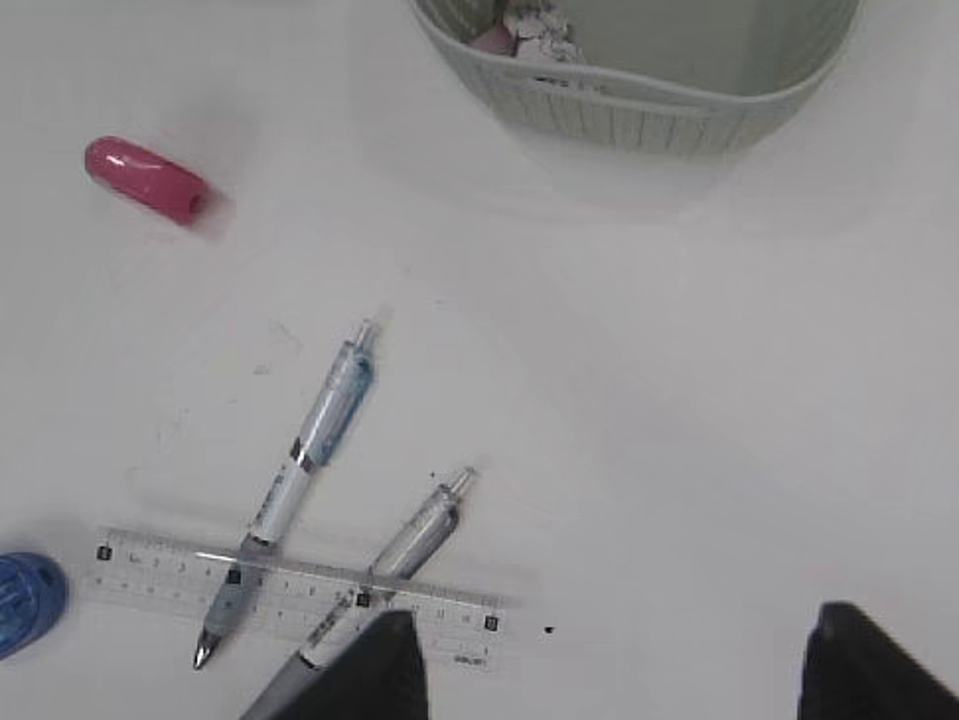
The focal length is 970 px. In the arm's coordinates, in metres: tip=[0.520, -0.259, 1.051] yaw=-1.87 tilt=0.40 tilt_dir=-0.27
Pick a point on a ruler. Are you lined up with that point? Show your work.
Ruler: at (145, 573)
Spot straight below the gripper: (605, 477)
Error right in the picture: about -0.178 m
Error up in the picture: about -0.035 m
Picture right, in the arm's axes = (cos(yaw), sin(yaw)) = (cos(-1.87), sin(-1.87)) = (-0.295, -0.956)
Picture up, in the arm's axes = (-sin(yaw), cos(yaw)) = (0.956, -0.295)
Move = error right * picture right + error up * picture up = -0.178 * (-0.295, -0.956) + (-0.035) * (0.956, -0.295) = (0.019, 0.180) m
Goal = tip + move = (0.520, -0.259) + (0.019, 0.180) = (0.539, -0.079) m
Length of the move = sqrt(0.019^2 + 0.180^2) = 0.181 m
Lined up (within 0.02 m)? 0.181 >= 0.02, so no
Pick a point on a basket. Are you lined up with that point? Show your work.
Basket: at (731, 50)
Spot straight below the gripper: (605, 477)
Error right in the picture: about 0.052 m
Error up in the picture: about 0.174 m
Picture right, in the arm's axes = (cos(yaw), sin(yaw)) = (cos(-1.87), sin(-1.87)) = (-0.295, -0.956)
Picture up, in the arm's axes = (-sin(yaw), cos(yaw)) = (0.956, -0.295)
Move = error right * picture right + error up * picture up = 0.052 * (-0.295, -0.956) + 0.174 * (0.956, -0.295) = (0.151, -0.101) m
Goal = tip + move = (0.520, -0.259) + (0.151, -0.101) = (0.671, -0.360) m
Length of the move = sqrt(0.151^2 + (-0.101)^2) = 0.182 m
Lined up (within 0.02 m)? 0.182 >= 0.02, so no
